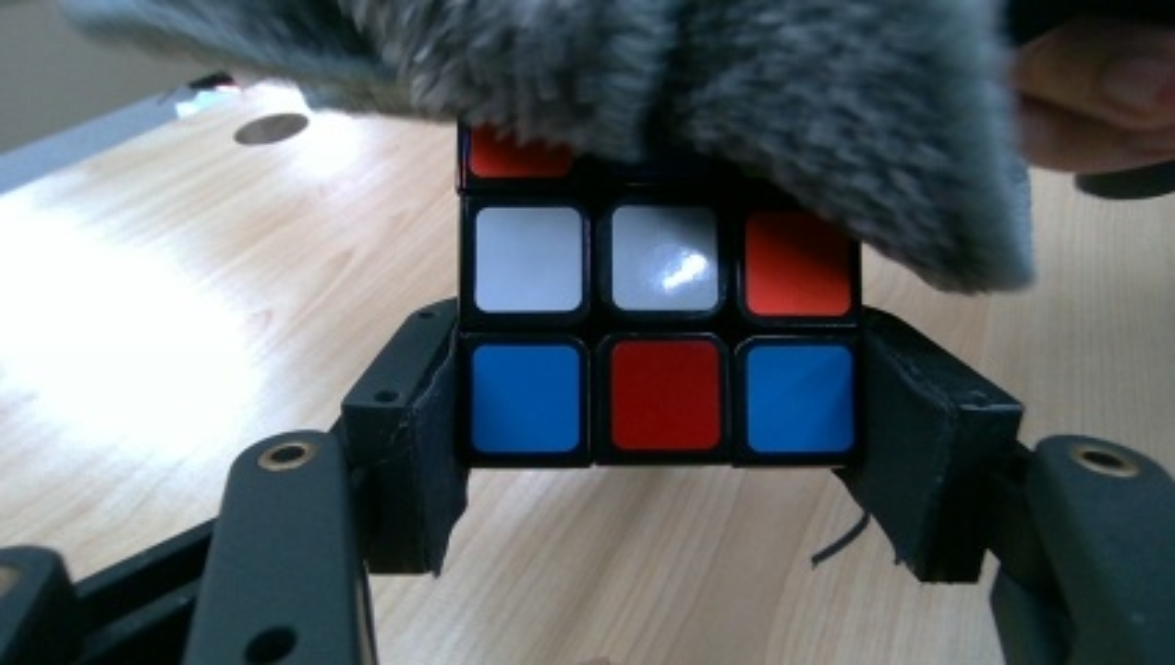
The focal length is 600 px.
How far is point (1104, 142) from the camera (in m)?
0.130
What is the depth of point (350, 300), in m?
0.266
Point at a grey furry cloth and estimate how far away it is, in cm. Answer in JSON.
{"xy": [843, 92], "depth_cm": 7.9}
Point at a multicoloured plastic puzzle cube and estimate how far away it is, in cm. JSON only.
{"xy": [658, 325], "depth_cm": 8.9}
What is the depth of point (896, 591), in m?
0.161
